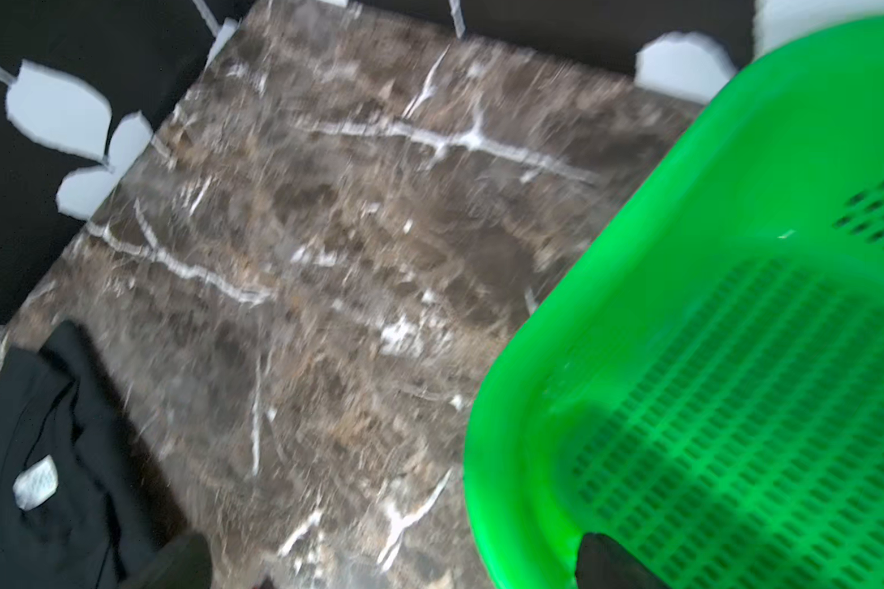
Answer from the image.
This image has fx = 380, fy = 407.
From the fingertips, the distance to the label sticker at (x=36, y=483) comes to 15 in.
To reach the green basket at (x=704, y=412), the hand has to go right.
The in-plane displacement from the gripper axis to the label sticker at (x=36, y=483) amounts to 12 in left and 7 in down.
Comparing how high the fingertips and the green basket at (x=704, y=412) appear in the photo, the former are lower.
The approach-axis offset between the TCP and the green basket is 4 in.
